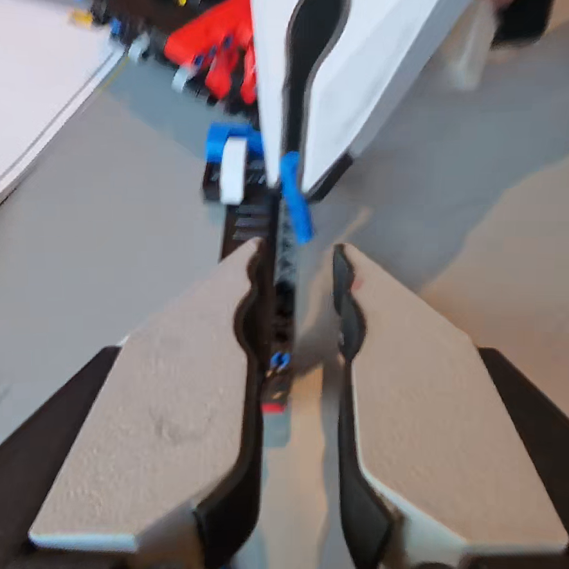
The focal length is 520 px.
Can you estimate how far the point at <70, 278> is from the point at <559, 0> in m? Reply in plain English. The direct distance between the point at <559, 0> and the point at <70, 278> works out to 0.299m.
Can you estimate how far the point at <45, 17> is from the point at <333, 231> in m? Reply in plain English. The direct distance between the point at <333, 231> and the point at <45, 17> works out to 0.222m.
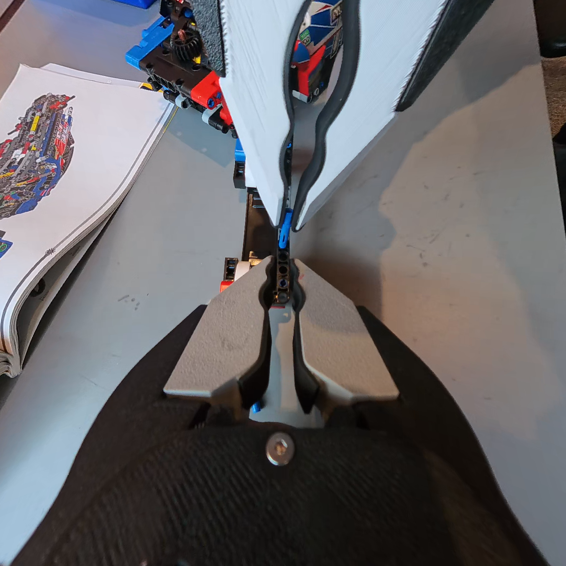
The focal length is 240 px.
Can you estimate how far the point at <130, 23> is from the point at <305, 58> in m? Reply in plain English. The direct distance between the point at <305, 58> and the point at <130, 23> works out to 0.247m.
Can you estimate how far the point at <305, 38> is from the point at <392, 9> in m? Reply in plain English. The direct distance between the point at <392, 9> and the point at <305, 38> works out to 0.152m.
